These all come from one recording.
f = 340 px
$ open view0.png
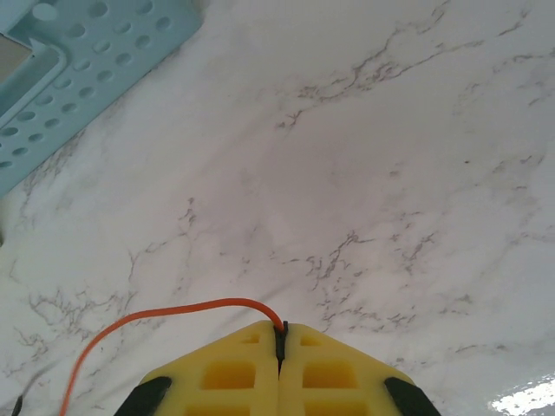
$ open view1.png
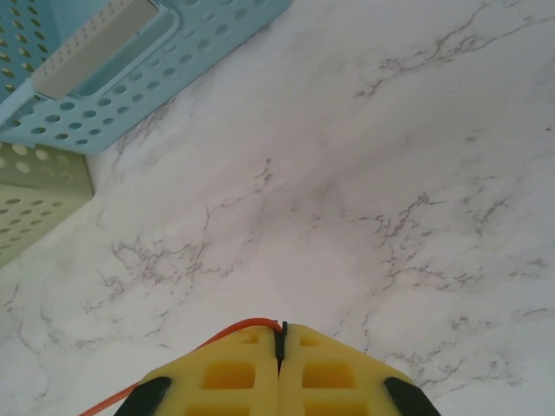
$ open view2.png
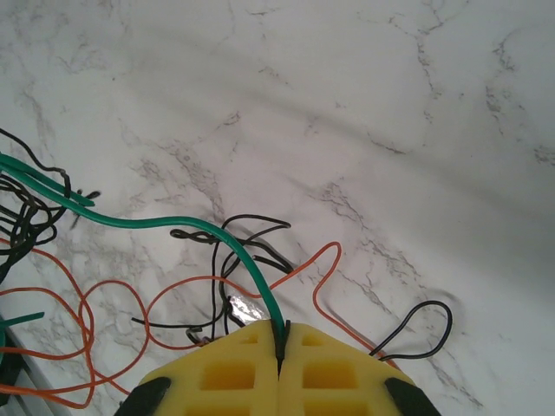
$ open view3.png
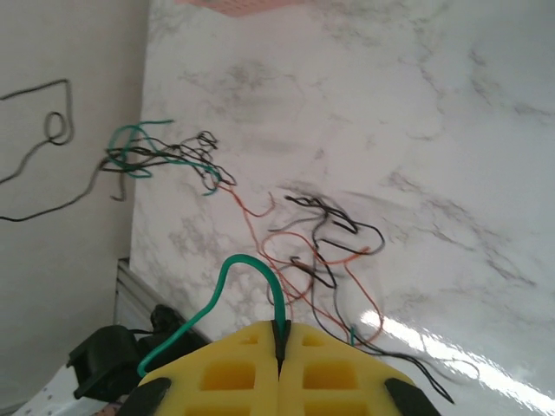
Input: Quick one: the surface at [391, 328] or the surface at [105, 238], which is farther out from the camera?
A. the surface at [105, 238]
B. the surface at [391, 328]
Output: A
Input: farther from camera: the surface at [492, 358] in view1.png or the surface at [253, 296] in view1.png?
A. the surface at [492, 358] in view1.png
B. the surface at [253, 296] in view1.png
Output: B
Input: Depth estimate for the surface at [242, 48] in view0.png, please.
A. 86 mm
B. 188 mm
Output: B
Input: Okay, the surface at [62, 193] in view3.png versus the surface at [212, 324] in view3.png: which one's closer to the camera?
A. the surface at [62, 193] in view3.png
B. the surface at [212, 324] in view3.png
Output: B
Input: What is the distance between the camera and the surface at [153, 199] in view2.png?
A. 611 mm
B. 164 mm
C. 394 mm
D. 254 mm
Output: D
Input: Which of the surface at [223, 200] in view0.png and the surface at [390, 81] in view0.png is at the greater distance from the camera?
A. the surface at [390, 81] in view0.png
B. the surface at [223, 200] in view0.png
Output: B
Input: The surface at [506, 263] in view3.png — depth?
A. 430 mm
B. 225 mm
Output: B
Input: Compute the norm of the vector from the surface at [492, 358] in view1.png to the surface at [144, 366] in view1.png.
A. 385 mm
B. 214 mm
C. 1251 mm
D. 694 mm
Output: B
